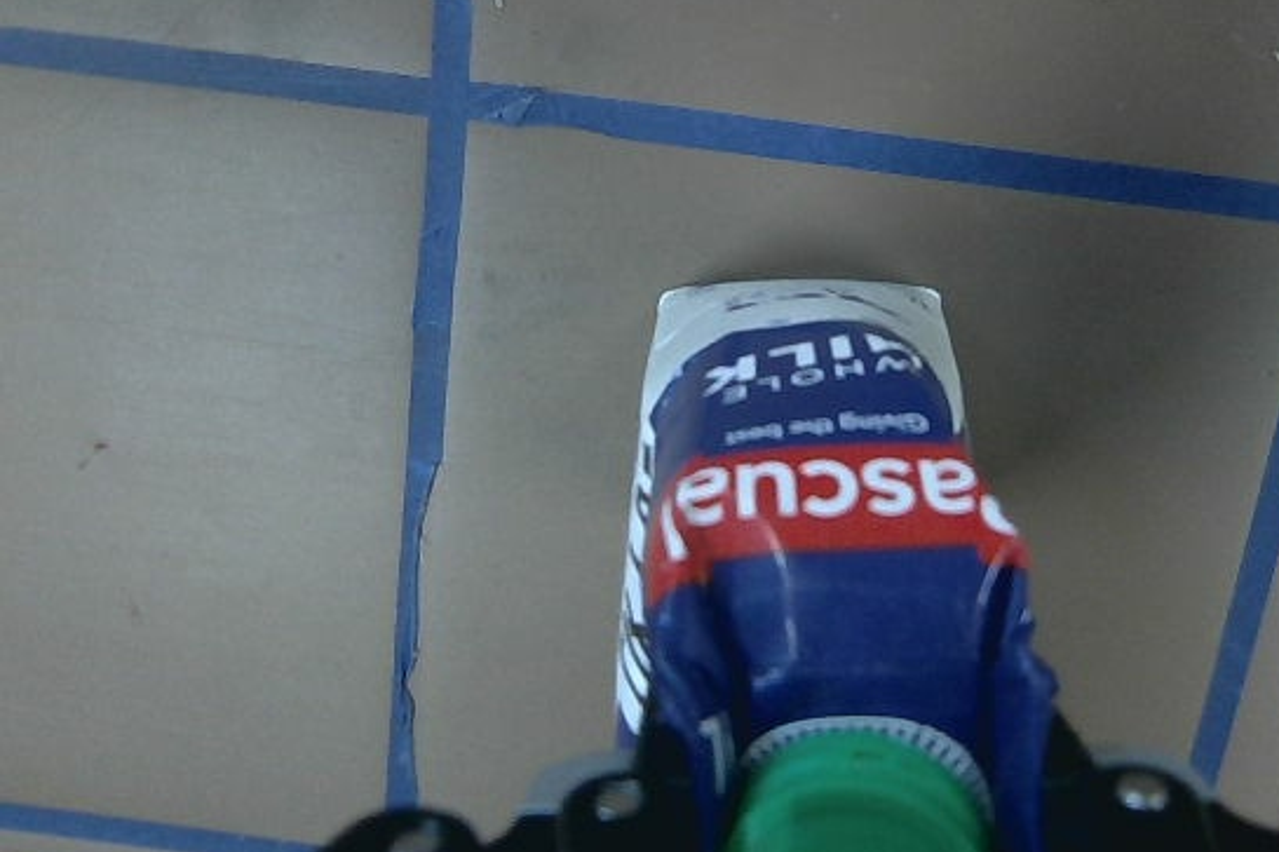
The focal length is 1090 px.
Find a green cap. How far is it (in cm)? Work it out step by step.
Position in the image: (850, 794)
Edge pixels: (745, 799), (972, 799)
Size in pixels = 972 - 745 = 227 px
Actual size ~ 2.6 cm
Depth = focal length * actual size / size in pixels = 1090 * 2.6 / 227 = 12.5 cm
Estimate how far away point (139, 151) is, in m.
0.290
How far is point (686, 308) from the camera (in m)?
0.270
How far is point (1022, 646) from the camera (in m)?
0.133
